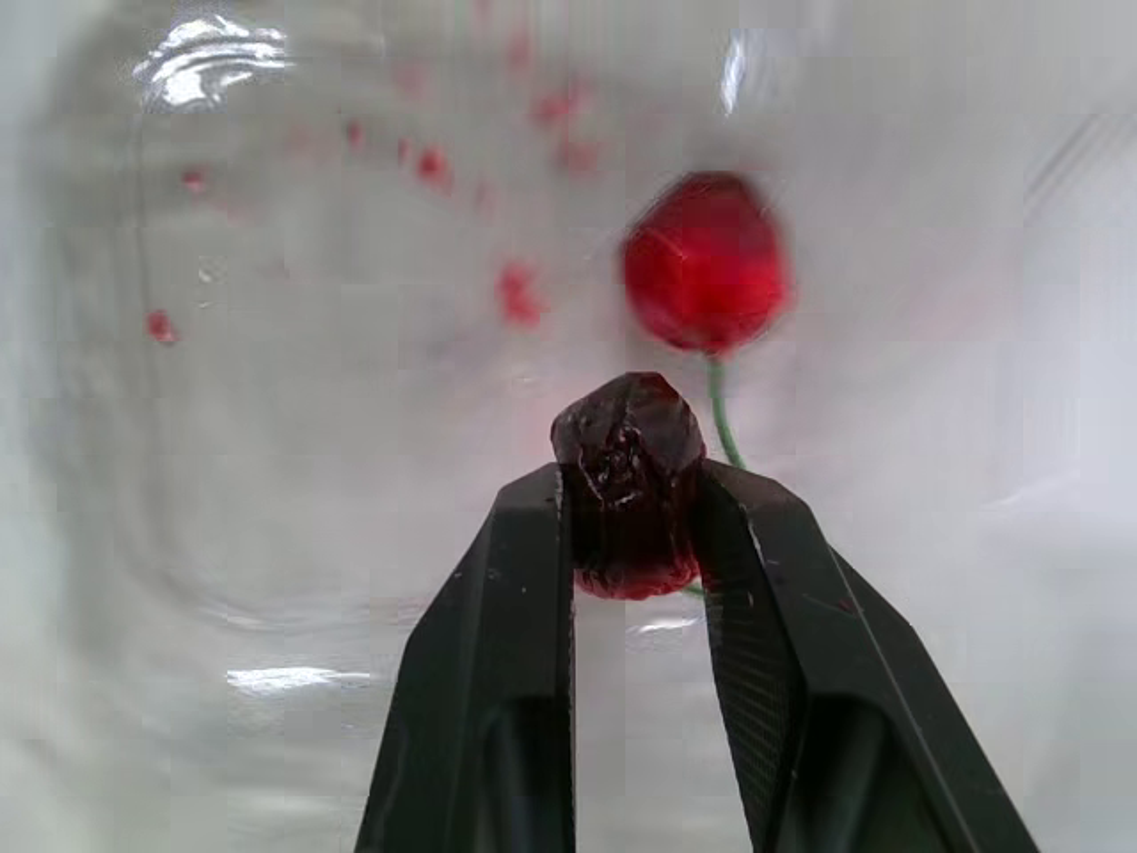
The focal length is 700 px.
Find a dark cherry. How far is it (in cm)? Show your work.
Pixel: (622, 466)
Edges: (617, 379), (654, 596)
Size in pixels = sqrt((654 - 617)**2 + (596 - 379)**2) = 220 px
True size ~ 3.1 cm
Distance from the camera = focal length * true size / size in pixels = 700 * 3.1 / 220 = 9.9 cm
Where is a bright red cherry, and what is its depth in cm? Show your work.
Pixel: (706, 265)
Edges: (674, 347), (789, 271)
Size in pixels = sqrt((789 - 674)**2 + (347 - 271)**2) = 138 px
True size ~ 2.8 cm
Distance from the camera = focal length * true size / size in pixels = 700 * 2.8 / 138 = 14.2 cm
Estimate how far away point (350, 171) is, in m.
0.12
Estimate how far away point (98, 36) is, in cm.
11.4
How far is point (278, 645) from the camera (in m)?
0.13
